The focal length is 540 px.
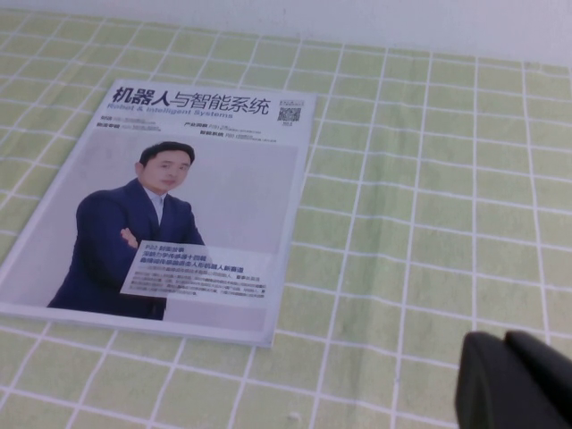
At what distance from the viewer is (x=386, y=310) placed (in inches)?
15.12

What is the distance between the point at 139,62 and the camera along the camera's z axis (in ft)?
1.95

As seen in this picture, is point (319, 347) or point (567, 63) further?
point (567, 63)

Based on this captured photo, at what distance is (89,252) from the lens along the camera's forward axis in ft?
1.38

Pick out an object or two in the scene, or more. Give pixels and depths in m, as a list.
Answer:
- whole magazine [170,205]: 0.453 m

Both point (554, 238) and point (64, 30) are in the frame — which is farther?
point (64, 30)

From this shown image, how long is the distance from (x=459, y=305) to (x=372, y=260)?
0.07 meters

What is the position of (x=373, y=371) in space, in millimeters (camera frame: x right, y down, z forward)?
(57, 94, 354)

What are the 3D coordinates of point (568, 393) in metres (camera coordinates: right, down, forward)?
(0.046, 0.027, 0.089)

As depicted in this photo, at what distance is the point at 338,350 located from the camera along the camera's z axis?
36.4 cm

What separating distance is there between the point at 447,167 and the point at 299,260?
16.7 cm

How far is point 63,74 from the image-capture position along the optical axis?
580 mm

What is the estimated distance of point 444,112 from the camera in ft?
1.75

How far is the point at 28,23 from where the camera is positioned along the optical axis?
2.131 feet

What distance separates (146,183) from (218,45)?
0.23m

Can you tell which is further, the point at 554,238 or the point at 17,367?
the point at 554,238

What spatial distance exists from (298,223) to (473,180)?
0.16 meters

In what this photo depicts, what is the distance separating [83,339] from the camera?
1.225 ft
